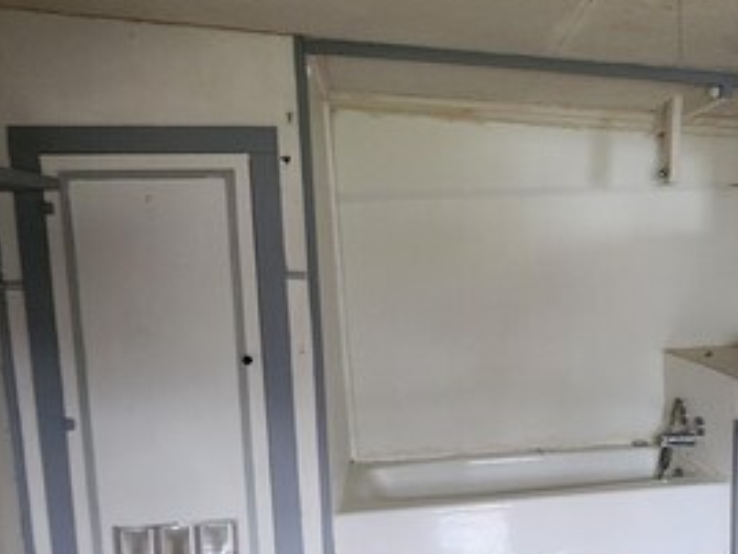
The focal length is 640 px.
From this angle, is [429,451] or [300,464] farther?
[429,451]

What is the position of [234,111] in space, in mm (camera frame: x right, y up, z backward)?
(-385, 518, -2293)

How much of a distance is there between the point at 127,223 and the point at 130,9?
0.64 metres

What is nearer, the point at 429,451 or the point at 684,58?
the point at 684,58

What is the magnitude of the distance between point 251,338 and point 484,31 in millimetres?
1257

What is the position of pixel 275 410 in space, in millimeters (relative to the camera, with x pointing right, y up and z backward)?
(-278, -462, -2273)

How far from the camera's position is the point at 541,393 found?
9.70 ft

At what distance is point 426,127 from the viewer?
9.80ft

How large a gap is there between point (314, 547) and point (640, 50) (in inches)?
81.3

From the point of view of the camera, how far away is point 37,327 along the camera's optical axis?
2346 mm

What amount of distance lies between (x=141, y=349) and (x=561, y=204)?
1.84 m

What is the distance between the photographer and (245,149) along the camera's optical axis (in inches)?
89.7

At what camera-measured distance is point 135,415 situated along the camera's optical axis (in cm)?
233

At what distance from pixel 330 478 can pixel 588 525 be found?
3.22ft

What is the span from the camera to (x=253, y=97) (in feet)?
7.50

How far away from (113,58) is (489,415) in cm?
199

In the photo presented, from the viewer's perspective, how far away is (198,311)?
7.59 feet

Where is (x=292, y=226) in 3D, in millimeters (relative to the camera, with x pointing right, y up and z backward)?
(-214, 153, -2272)

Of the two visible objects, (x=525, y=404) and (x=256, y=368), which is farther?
(x=525, y=404)

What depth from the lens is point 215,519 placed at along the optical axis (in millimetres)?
2304

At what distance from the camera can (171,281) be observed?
2.32 m
